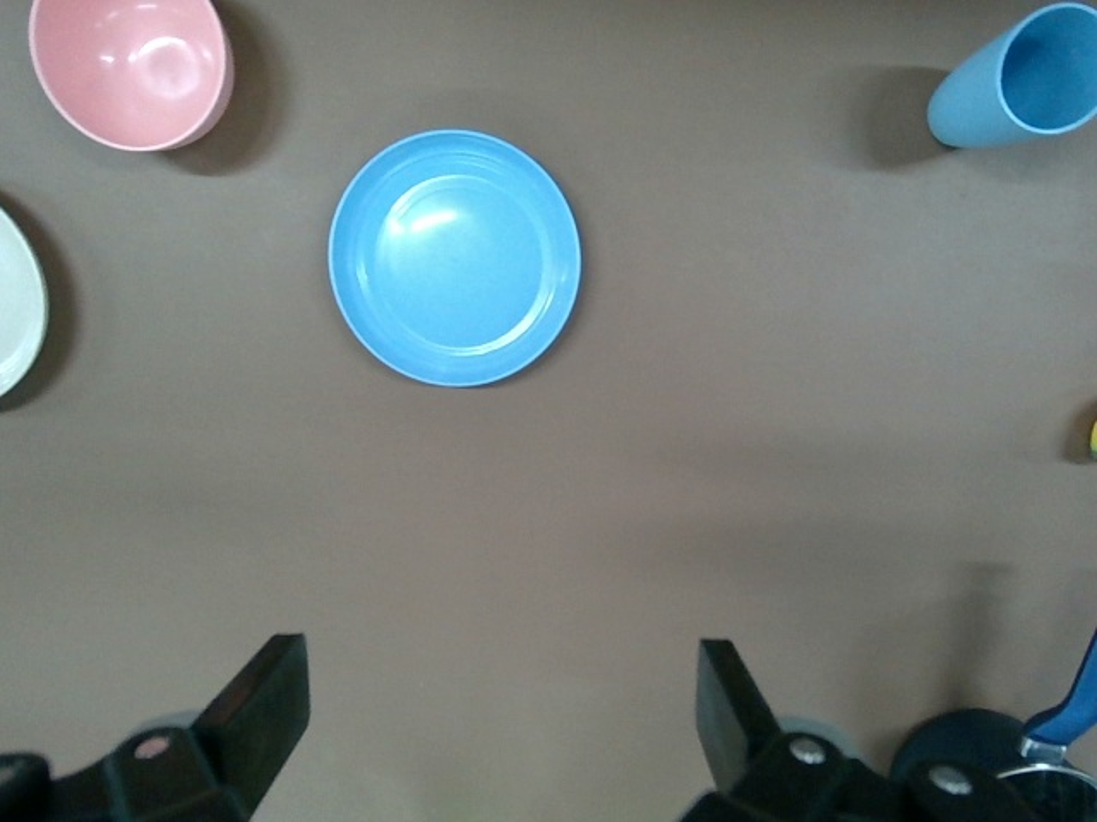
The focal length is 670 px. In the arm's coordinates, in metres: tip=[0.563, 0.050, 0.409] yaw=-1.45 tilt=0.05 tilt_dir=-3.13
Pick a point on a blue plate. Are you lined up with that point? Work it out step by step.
Blue plate: at (455, 238)
Spot straight below the gripper: (537, 406)
Offset right in the image ≈ -0.065 m
Offset up in the image ≈ 0.139 m
Image right, in the arm's axes = (cos(yaw), sin(yaw)) = (cos(-1.45), sin(-1.45)) = (0.121, -0.993)
Image up, in the arm's axes = (-sin(yaw), cos(yaw)) = (0.993, 0.121)
Move = offset right * image right + offset up * image up = -0.065 * (0.121, -0.993) + 0.139 * (0.993, 0.121) = (0.130, 0.081) m
New position = tip + move = (0.563, 0.050) + (0.130, 0.081) = (0.693, 0.131) m
Length of the move = sqrt(0.130^2 + 0.081^2) = 0.153 m
Lined up (within 0.02 m)? 0.153 >= 0.02, so no
